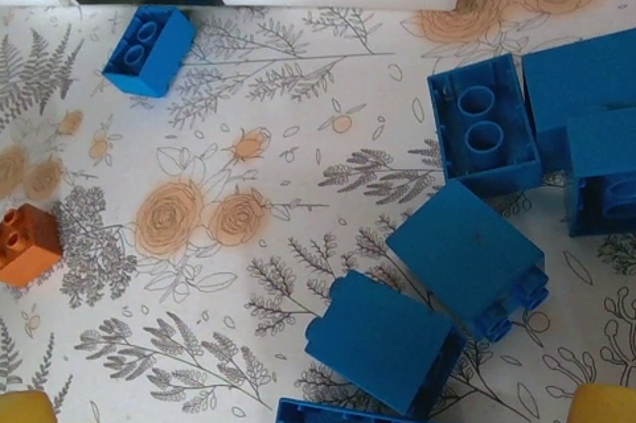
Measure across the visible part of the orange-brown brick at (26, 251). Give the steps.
Real size ≈ 3.4 cm
Edge pixels: (3, 219), (42, 273)
Apparent size = √((42 - 3)² + (273 - 219)²) = 67 px
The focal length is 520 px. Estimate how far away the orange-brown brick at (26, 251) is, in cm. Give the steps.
Depth = focal length · real size / apparent size = 520 · 3.4 / 67 = 26.4 cm
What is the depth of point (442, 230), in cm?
16.6
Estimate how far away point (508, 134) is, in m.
0.184
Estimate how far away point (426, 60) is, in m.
0.232
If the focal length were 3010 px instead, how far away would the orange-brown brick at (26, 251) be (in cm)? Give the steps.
Depth = focal length · real size / apparent size = 3010 · 3.4 / 67 = 152.7 cm
